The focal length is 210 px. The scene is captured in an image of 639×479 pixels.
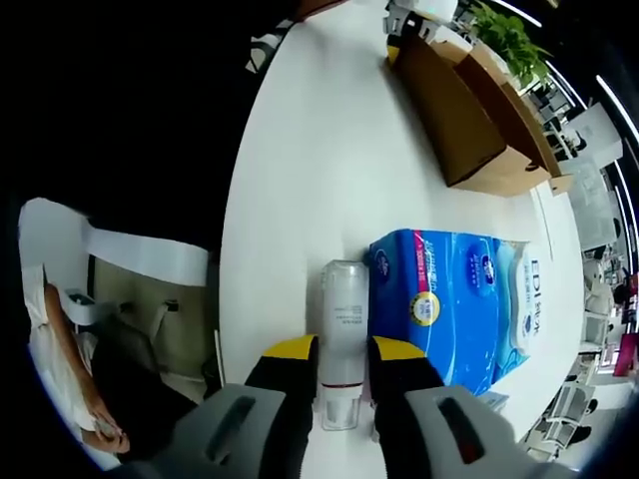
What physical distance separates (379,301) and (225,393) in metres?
0.108

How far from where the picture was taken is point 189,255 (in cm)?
22.2

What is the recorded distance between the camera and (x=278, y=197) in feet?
0.527

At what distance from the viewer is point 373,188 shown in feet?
0.602

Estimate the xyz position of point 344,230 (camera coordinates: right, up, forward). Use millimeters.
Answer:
(9, 11, 168)

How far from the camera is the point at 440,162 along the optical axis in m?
0.214

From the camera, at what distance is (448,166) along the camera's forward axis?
0.664 ft

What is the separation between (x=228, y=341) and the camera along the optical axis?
0.419 ft

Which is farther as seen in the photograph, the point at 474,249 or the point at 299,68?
the point at 299,68

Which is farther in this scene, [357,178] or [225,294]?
[357,178]

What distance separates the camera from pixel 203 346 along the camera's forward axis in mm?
722

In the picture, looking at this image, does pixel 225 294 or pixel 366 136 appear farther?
pixel 366 136

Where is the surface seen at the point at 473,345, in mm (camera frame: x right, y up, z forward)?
(93, -68, 106)

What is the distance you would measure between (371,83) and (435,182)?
0.167 meters

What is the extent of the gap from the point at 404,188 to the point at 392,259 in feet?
0.327

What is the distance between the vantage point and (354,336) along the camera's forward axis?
0.347 feet

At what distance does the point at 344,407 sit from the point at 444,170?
24.8cm
